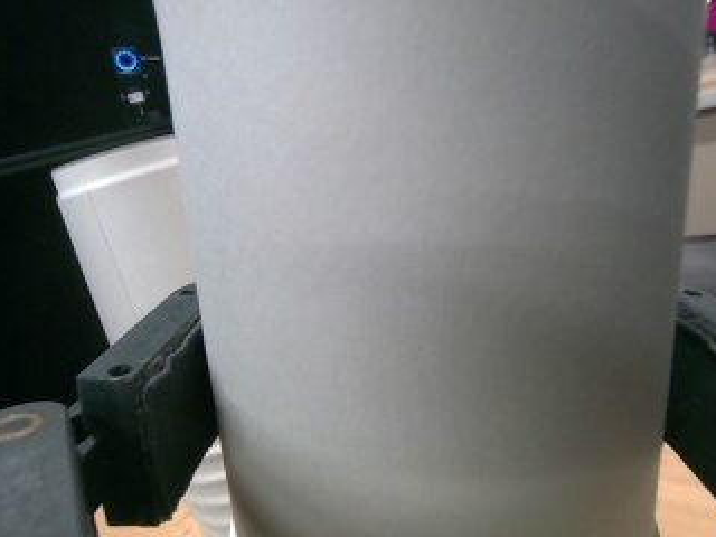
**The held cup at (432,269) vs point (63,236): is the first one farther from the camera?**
no

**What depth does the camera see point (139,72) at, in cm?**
150.1 cm

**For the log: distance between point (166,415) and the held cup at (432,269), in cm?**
4.4 cm

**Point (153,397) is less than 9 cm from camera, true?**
yes

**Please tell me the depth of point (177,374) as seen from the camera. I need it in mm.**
73 mm

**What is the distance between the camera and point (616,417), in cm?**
6.3 cm

